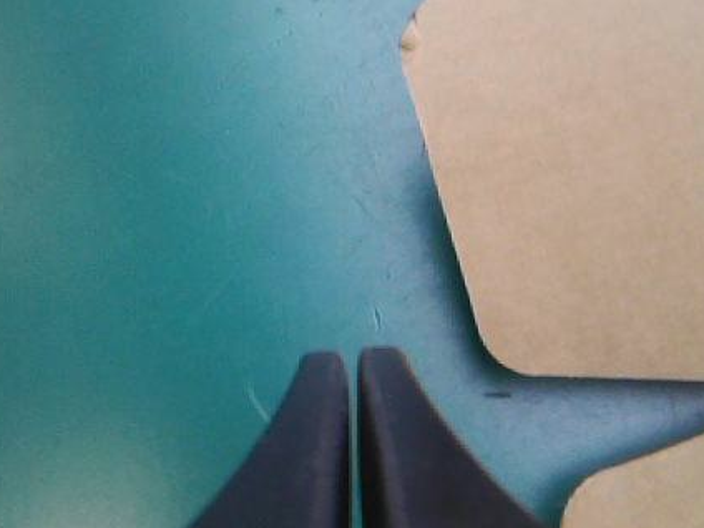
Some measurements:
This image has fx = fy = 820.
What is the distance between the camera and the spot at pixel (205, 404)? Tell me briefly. About 296 mm.
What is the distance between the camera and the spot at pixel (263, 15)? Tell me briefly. About 330 mm.
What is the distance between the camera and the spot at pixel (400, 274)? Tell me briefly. About 301 mm.
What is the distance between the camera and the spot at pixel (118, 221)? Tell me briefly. About 314 mm.
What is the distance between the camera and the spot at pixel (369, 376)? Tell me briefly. About 107 mm.
